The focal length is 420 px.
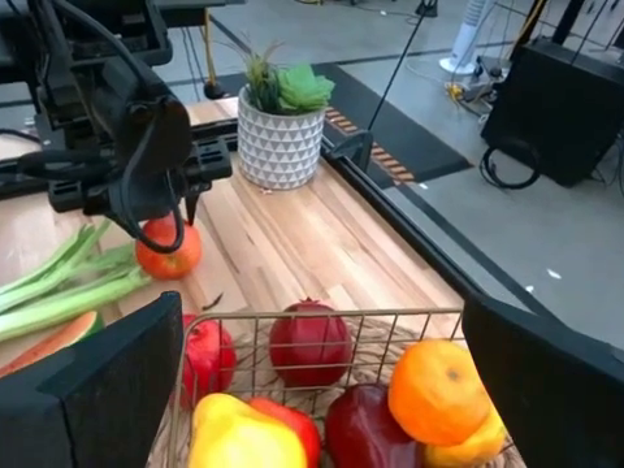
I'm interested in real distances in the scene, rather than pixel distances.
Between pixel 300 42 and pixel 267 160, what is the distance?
319.2cm

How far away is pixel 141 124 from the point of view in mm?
302

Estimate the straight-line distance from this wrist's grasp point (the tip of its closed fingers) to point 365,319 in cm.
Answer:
40.0

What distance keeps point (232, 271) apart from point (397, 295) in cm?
21.1

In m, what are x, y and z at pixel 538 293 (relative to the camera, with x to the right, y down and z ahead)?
(0.906, 0.237, 1.730)

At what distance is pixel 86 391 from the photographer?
0.060 m

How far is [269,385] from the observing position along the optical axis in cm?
42.0

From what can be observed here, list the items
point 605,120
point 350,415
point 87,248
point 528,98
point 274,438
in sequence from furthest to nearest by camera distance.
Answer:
1. point 528,98
2. point 605,120
3. point 87,248
4. point 350,415
5. point 274,438

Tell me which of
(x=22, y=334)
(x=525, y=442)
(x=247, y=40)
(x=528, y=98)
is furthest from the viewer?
(x=247, y=40)

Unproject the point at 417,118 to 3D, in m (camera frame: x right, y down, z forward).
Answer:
(0.668, -0.731, 2.721)

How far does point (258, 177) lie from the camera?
2.136 feet

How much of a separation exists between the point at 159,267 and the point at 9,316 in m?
0.154

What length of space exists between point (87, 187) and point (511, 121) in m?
2.447

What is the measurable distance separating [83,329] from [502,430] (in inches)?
15.10

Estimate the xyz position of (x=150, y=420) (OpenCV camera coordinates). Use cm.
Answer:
(-3.3, 3.8, 8.3)

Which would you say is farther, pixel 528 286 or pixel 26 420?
pixel 528 286

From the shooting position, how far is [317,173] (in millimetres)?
710

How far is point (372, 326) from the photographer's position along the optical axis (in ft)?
1.605

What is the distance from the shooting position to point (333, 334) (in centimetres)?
38.5

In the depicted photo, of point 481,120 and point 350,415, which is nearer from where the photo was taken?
point 350,415

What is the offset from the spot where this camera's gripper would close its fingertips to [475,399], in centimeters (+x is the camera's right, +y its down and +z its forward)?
(10.8, 9.6, 18.8)

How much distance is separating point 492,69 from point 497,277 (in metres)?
1.776

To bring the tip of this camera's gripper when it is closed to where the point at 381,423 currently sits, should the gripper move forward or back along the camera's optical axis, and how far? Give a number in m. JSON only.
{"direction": "forward", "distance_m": 0.218}

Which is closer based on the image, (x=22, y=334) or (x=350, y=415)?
(x=350, y=415)

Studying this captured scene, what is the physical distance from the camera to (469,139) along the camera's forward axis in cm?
259.7

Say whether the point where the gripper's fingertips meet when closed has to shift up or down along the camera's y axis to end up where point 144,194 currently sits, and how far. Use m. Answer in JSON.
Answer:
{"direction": "up", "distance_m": 0.053}

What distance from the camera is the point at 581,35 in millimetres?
2859
